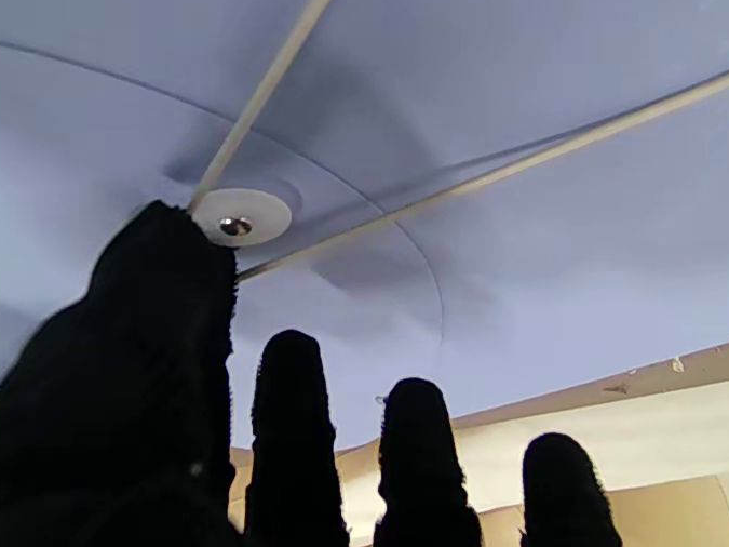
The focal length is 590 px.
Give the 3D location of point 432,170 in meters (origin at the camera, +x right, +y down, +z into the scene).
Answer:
(0.014, -0.021, 0.121)

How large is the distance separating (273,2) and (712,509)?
399 mm

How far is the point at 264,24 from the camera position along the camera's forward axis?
8.7 cm

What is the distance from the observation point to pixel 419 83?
0.333 feet

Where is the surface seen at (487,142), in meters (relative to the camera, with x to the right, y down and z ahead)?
(0.024, -0.026, 0.116)

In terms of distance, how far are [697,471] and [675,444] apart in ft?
0.06

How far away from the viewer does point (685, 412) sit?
0.40 m

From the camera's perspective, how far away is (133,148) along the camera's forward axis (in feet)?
0.36

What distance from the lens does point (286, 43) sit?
3.58 inches

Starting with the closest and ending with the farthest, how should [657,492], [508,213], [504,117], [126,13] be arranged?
1. [126,13]
2. [504,117]
3. [508,213]
4. [657,492]

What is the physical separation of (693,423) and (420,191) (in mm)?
348

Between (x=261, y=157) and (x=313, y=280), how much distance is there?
4.8 cm

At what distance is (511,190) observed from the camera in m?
0.13

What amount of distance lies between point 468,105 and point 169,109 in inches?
2.10

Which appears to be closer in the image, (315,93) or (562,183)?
(315,93)

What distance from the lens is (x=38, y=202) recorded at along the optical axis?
0.12 meters

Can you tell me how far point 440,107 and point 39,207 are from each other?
0.09 m

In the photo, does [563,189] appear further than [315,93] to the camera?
Yes

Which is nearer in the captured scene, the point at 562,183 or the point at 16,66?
the point at 16,66

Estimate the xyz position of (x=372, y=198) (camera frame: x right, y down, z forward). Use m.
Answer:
(0.001, -0.016, 0.127)

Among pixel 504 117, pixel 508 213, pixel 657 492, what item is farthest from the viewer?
pixel 657 492

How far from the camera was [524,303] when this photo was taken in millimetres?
178

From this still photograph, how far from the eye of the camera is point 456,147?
11.6 centimetres
